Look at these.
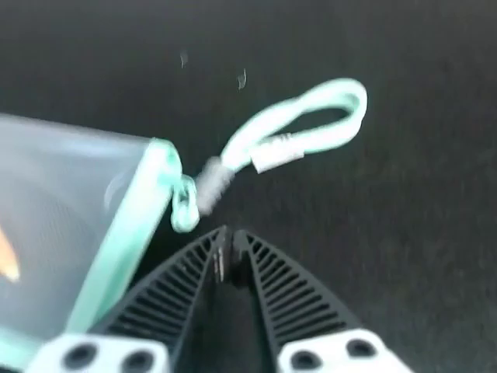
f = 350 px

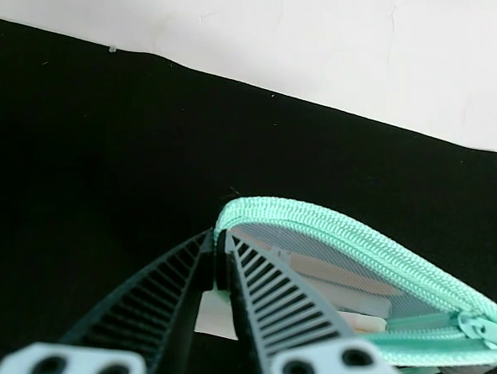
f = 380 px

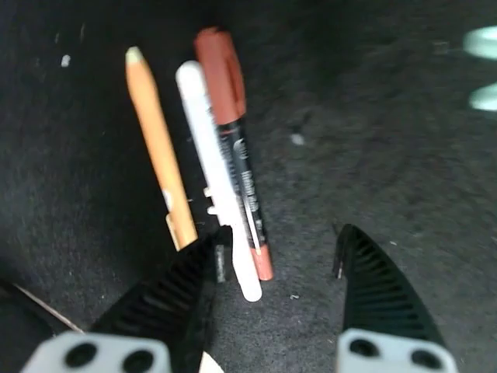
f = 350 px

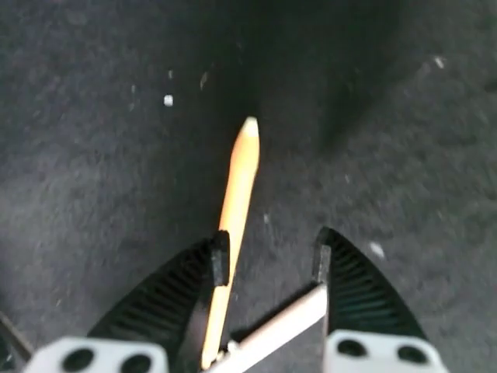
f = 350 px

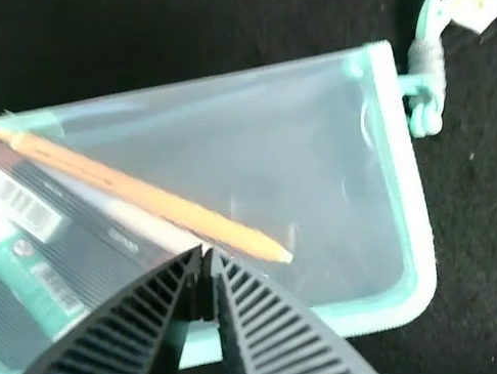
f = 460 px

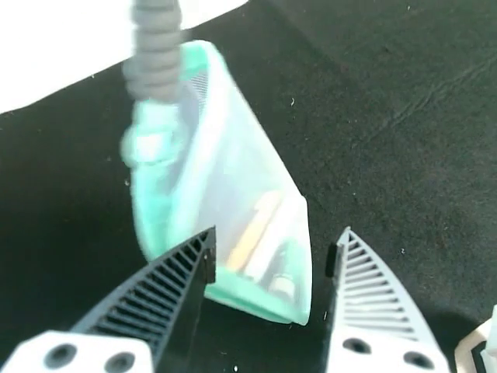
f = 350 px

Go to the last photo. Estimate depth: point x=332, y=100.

408 millimetres

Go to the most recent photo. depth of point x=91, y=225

387 millimetres

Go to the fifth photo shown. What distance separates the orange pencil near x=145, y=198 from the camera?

187 millimetres

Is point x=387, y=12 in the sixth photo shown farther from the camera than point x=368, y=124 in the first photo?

yes

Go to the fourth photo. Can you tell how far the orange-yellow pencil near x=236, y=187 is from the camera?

160 millimetres

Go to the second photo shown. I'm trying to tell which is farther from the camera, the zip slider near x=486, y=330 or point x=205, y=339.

point x=205, y=339

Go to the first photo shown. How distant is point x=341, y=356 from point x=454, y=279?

136 millimetres

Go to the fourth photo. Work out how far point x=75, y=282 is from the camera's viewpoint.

189 millimetres

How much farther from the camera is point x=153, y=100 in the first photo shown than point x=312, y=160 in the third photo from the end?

95 millimetres

